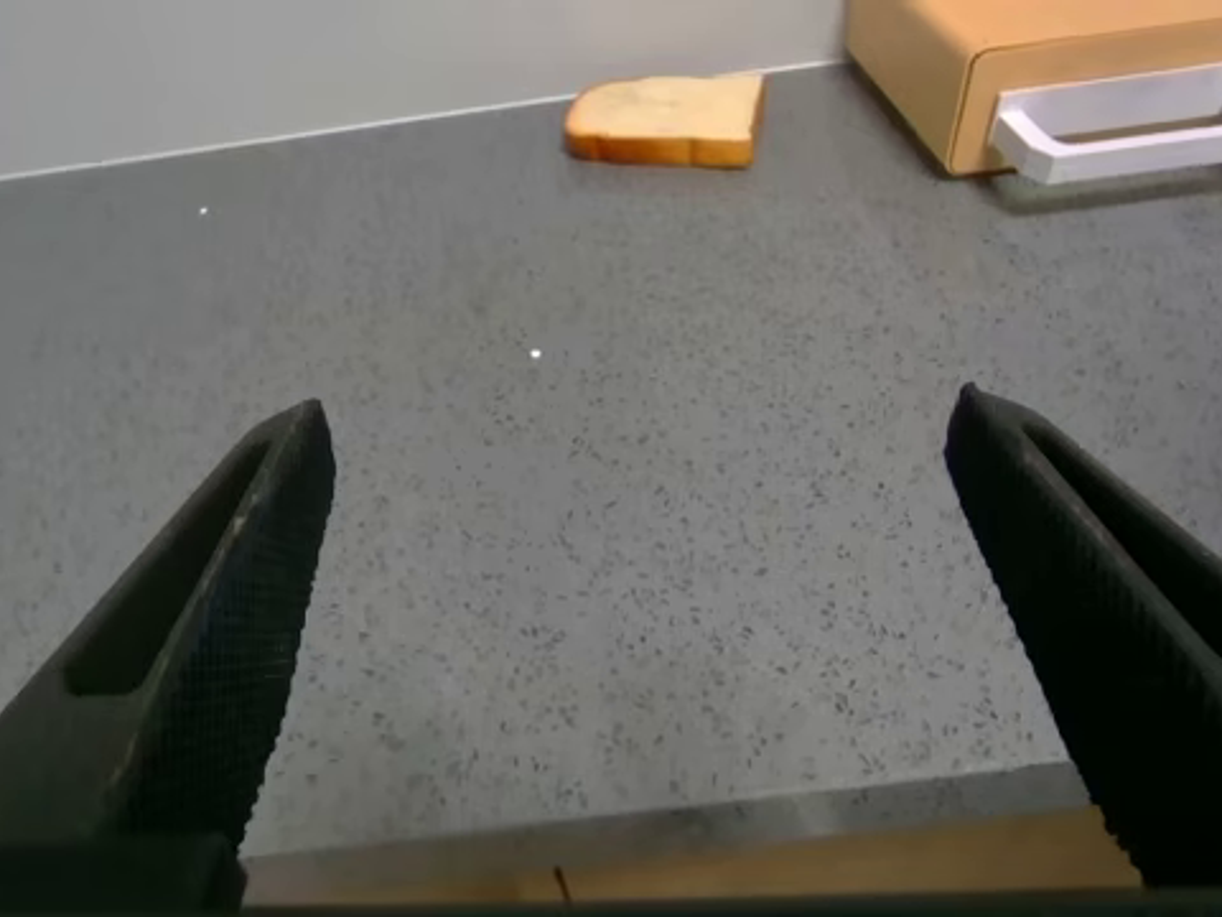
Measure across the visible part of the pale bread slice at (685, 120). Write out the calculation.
Physical span ~ 13.1 cm
Endpoints: (566, 120), (757, 120)
Apparent span = 757 - 566 = 191 px
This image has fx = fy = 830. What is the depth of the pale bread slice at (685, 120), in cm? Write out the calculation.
Distance from the camera = focal length * physical span / apparent span = 830 * 13.1 / 191 = 56.9 cm
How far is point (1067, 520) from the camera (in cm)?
9.0
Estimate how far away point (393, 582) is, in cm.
32.9
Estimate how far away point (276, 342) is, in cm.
45.6
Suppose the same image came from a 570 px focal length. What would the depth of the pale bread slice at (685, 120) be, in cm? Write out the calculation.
Distance from the camera = focal length * physical span / apparent span = 570 * 13.1 / 191 = 39.1 cm
